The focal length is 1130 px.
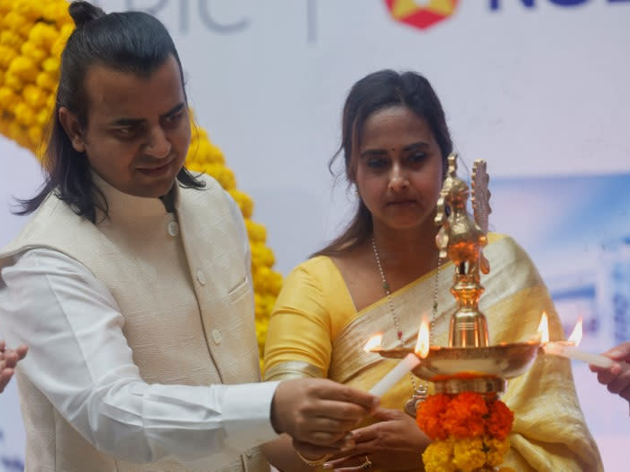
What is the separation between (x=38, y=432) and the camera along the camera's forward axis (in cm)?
254

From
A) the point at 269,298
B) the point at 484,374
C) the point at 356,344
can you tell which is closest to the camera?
the point at 484,374

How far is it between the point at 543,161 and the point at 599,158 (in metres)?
0.20

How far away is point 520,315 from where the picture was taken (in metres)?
2.91

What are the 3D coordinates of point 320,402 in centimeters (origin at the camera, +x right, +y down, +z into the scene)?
(1, 30, 202)

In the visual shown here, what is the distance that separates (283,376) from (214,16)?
6.76 feet

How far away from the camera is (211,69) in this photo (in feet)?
14.6

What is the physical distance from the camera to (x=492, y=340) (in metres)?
2.86

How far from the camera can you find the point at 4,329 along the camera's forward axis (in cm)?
250

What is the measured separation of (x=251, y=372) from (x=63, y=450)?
501 mm

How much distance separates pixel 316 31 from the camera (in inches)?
173

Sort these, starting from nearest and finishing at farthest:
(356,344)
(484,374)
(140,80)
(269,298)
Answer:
(484,374)
(140,80)
(356,344)
(269,298)

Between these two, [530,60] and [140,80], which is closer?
[140,80]

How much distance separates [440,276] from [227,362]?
2.14 ft

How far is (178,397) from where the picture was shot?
221cm

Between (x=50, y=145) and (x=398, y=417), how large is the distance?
102 cm

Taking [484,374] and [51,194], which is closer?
[484,374]

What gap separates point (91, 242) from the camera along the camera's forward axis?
2523mm

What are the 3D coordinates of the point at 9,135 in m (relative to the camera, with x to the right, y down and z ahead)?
(-1.03, -0.34, 3.81)

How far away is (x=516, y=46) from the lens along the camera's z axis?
424cm

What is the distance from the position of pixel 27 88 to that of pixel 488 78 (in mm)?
1703

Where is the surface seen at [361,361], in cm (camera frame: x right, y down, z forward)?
(12, 32, 288)

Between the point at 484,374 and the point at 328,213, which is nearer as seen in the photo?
the point at 484,374
